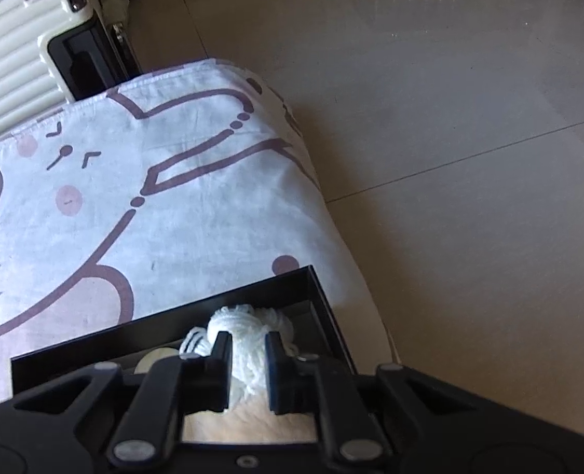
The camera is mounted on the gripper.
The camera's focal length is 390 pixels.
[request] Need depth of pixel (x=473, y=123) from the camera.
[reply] approx. 58.8 cm
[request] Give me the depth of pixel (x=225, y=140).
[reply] approx. 35.6 cm
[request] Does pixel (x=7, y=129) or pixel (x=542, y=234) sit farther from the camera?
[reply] pixel (x=542, y=234)
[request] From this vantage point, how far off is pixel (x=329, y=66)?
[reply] approx. 68.8 cm
